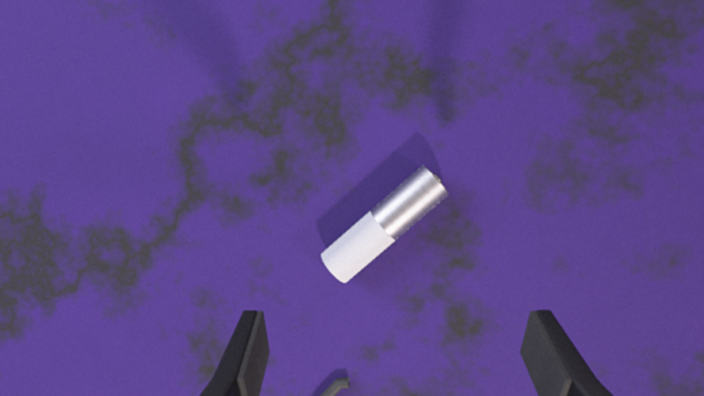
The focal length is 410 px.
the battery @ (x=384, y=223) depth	18.5 centimeters
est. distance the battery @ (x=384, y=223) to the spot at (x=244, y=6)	12.8 centimeters
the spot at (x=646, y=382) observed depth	19.6 centimeters
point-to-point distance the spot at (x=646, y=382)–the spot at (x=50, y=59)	34.2 centimeters
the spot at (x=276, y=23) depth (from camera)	20.2 centimeters
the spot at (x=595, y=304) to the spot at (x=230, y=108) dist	20.4 centimeters
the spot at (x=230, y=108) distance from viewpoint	20.7 centimeters
